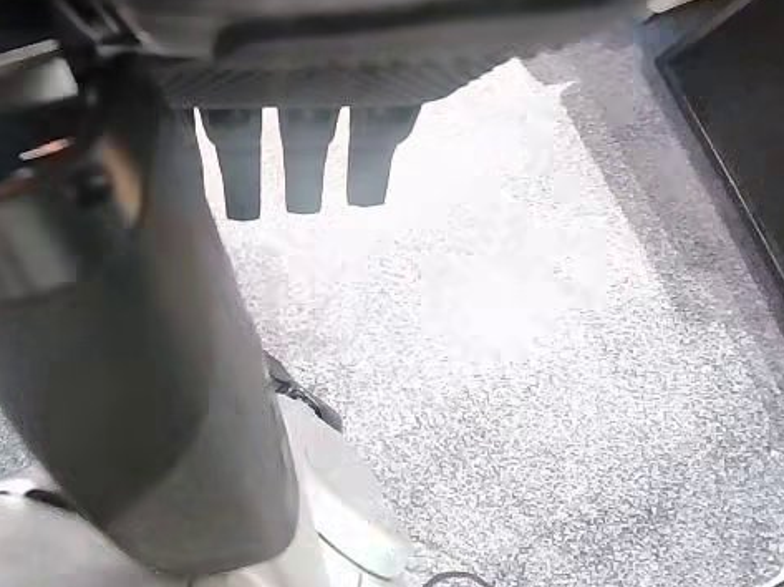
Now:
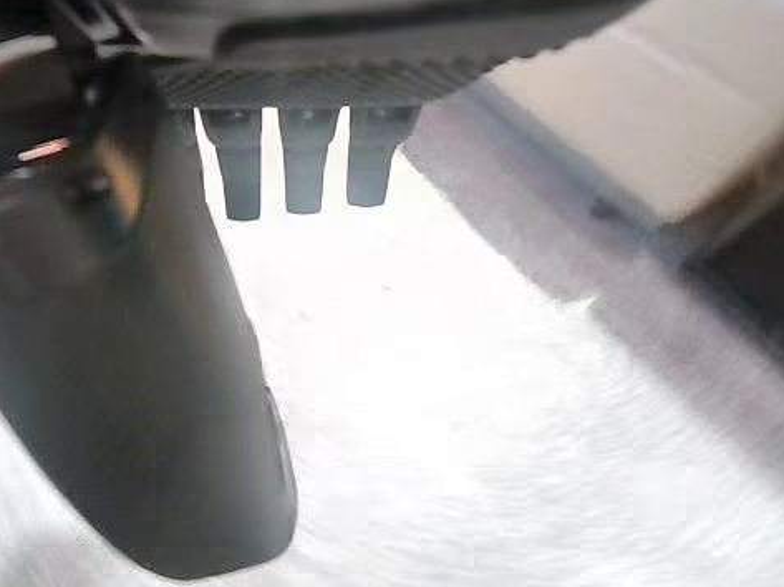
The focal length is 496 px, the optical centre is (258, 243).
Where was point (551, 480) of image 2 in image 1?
[370, 266]
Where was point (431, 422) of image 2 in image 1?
[294, 234]
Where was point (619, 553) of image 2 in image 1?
[404, 306]
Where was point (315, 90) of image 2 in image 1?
on the gripper
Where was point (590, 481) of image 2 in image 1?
[395, 265]
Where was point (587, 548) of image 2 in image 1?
[385, 304]
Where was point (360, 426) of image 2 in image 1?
[243, 240]
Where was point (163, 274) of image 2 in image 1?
on the gripper
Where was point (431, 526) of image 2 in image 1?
[288, 299]
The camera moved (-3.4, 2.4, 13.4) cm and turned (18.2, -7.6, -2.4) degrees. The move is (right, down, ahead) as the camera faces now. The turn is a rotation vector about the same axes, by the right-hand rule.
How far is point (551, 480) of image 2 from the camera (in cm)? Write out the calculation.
Same point in image 1: (370, 266)
Lens distortion: small
With the camera's turn undone = (370, 266) rotated by (-18.2, 7.6, 2.4) degrees = (448, 444)
Parallax in x = 448 − 551 = -103 px
Pixels from centre = 448 − 258 = 190 px
Depth = (focal length × move right − pixels from centre × move ahead) / parallax = (496 × (-3.4) − 190 × 13.4) / (-103) = (-1686.4 − 2546) / (-103) = -4232.4 / (-103) = 41.1 cm
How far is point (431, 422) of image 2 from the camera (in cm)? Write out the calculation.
Same point in image 1: (294, 234)
Lens distortion: small
With the camera's turn undone = (294, 234) rotated by (-18.2, 7.6, 2.4) degrees = (362, 401)
Parallax in x = 362 − 431 = -69 px
Pixels from centre = 362 − 258 = 104 px
Depth = (focal length × move right − pixels from centre × move ahead) / parallax = (496 × (-3.4) − 104 × 13.4) / (-69) = (-1686.4 − 1393.6) / (-69) = -3080 / (-69) = 44.6 cm
